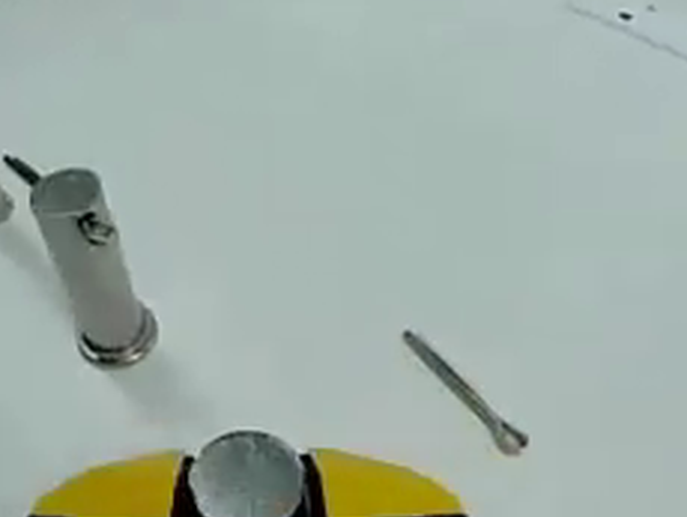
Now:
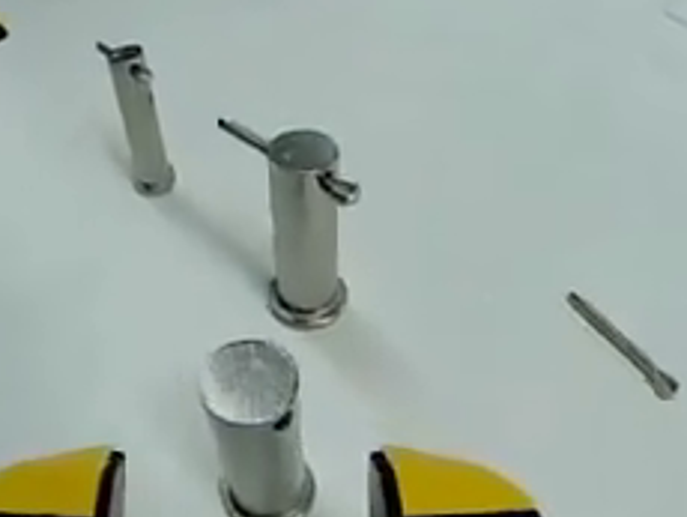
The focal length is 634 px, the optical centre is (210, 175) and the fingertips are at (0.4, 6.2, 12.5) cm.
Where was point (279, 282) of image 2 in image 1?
[79, 321]
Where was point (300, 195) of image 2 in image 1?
[73, 236]
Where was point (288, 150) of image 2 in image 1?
[50, 192]
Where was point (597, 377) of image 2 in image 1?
[429, 425]
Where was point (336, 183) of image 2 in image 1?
[94, 226]
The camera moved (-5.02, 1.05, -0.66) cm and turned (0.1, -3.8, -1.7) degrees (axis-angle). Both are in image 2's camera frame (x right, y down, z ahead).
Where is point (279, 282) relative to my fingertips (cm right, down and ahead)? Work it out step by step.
Match in image 1: (79, 321)
Lens distortion: small
Without the rotation = (79, 321) rotated by (-0.1, 3.8, 1.7) degrees = (118, 317)
Shift in x = 118 - 279 = -161 px
Pixels from centre = 118 - 210 = -92 px
Depth = (focal length * move right - pixels from centre * move ahead) / shift = (634 * (-5.02) - (-92) * (-0.66)) / (-161) = (-3182.68 - 60.72) / (-161) = -3243.4 / (-161) = 20.1 cm
Right of the camera = (x - centre x) * depth / focal length = (279 - 210) * 20.1 / 634 = 2.2 cm
Down from the camera = (y - centre y) * depth / focal length = (282 - 175) * 20.1 / 634 = 3.4 cm
Offset = (right, down, depth) - fingertips = (2.2, 3.4, 20.1) - (0.4, 6.2, 12.5) = (1.8, -2.8, 7.6) cm
Between the fingers? no
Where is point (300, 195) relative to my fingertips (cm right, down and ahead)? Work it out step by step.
Match in image 1: (73, 236)
Lens distortion: small
Without the rotation = (73, 236) rotated by (-0.1, 3.8, 1.7) degrees = (115, 233)
Shift in x = 115 - 300 = -185 px
Pixels from centre = 115 - 210 = -95 px
Depth = (focal length * move right - pixels from centre * move ahead) / shift = (634 * (-5.02) - (-95) * (-0.66)) / (-185) = (-3182.68 - 62.7) / (-185) = -3245.38 / (-185) = 17.5 cm
Right of the camera = (x - centre x) * depth / focal length = (300 - 210) * 17.5 / 634 = 2.5 cm
Down from the camera = (y - centre y) * depth / focal length = (195 - 175) * 17.5 / 634 = 0.6 cm
Offset = (right, down, depth) - fingertips = (2.5, 0.6, 17.5) - (0.4, 6.2, 12.5) = (2.1, -5.6, 5.0) cm
Between the fingers? no
